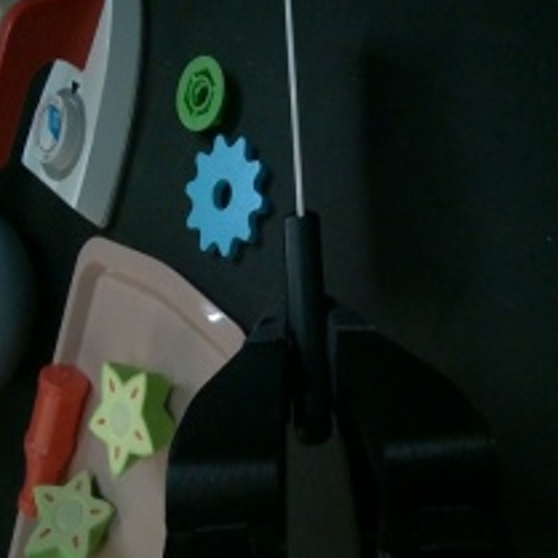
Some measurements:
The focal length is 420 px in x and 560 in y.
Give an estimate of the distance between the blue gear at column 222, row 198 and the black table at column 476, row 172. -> 0.128 m
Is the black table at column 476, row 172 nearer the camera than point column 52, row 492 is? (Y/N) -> Y
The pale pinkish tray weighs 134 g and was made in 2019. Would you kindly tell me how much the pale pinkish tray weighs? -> The pale pinkish tray weighs 134 g.
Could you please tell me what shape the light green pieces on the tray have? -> They are shaped like stars.
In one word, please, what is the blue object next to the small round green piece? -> Gear
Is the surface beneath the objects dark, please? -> Yes, it is dark.
